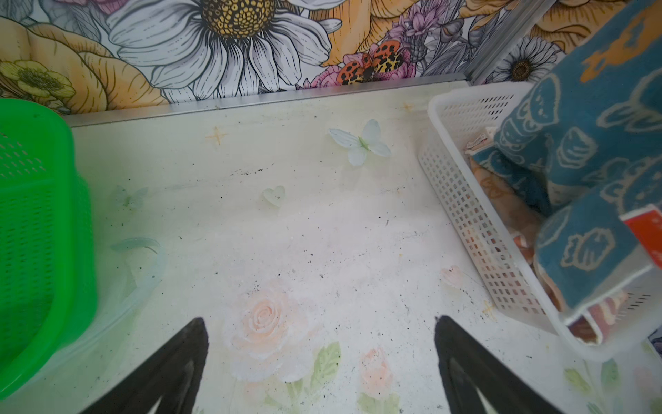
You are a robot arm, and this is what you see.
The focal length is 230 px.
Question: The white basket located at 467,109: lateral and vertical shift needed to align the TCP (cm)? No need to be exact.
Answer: Roughly 25 centimeters right and 4 centimeters up.

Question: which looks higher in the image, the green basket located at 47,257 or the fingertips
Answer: In the image, the green basket located at 47,257 appears higher than the fingertips.

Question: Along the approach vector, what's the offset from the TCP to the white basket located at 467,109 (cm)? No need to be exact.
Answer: 36 centimeters from the fingertips.

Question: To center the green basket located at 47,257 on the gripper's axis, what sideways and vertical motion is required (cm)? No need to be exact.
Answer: It's 23 centimeters left and 4 centimeters down in the gripper's frame.

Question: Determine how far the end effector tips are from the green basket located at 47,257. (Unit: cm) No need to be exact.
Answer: About 25 centimeters.

